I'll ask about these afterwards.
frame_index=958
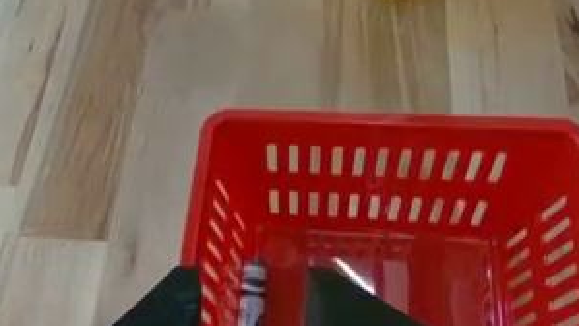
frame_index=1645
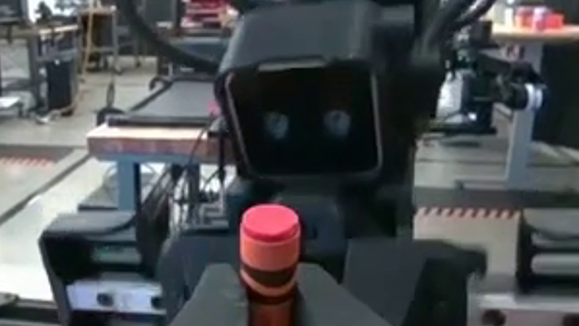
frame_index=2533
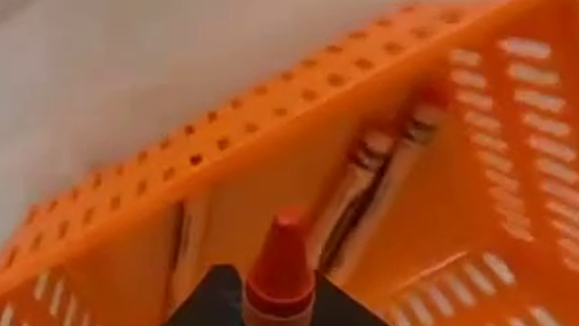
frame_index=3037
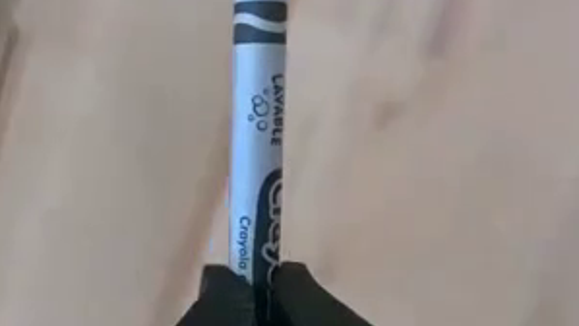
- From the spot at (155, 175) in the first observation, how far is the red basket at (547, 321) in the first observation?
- 0.149 meters
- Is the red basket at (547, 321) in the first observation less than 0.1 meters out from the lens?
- nope
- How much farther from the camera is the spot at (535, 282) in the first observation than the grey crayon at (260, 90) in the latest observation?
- 0.107 meters
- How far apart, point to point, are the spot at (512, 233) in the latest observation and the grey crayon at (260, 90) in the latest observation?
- 0.100 meters
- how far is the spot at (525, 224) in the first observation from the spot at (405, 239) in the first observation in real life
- 0.041 meters
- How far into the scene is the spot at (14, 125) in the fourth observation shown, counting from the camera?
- 0.158 meters
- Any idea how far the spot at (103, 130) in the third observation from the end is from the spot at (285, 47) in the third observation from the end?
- 1.582 meters
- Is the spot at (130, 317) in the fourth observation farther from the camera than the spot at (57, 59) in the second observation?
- nope
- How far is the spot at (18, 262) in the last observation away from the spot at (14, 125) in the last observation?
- 0.037 meters
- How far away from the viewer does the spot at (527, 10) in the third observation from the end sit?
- 3.711 meters
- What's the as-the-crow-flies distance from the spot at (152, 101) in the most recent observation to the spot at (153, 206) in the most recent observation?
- 0.027 meters
